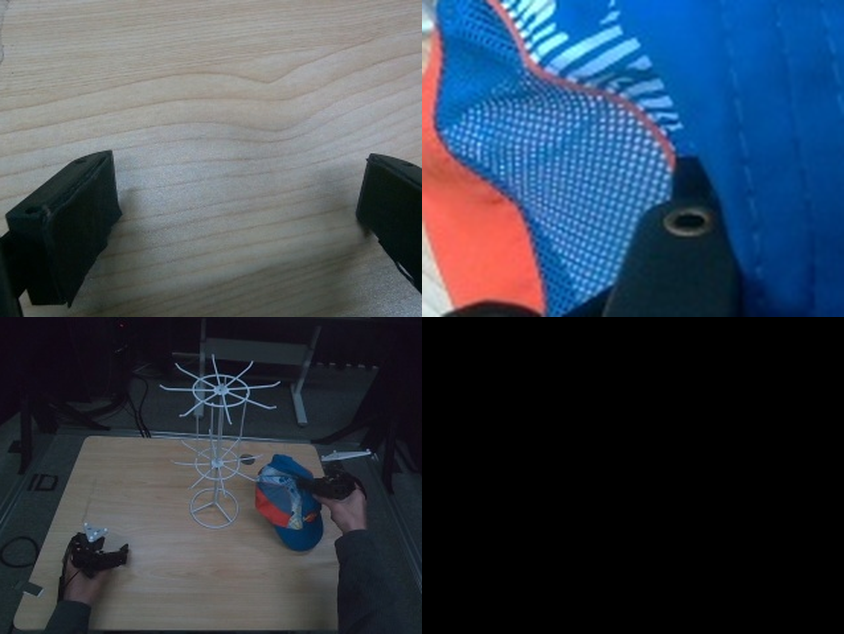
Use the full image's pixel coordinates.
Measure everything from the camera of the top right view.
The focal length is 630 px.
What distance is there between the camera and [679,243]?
0.07 meters

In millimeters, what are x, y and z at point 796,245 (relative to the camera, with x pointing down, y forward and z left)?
(10, 72, -19)

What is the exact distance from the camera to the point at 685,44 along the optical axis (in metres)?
0.08

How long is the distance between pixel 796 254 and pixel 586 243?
2.48 inches

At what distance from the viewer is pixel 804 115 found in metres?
0.07

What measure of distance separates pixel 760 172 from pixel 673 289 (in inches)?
0.68

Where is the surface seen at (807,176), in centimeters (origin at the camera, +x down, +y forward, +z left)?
(0.2, 7.3, -2.0)

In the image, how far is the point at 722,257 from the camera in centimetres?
7.2

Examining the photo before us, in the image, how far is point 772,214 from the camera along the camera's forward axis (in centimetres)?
7.3

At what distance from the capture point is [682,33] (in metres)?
0.08

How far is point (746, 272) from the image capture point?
73 millimetres

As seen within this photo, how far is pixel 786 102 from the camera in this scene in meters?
0.07
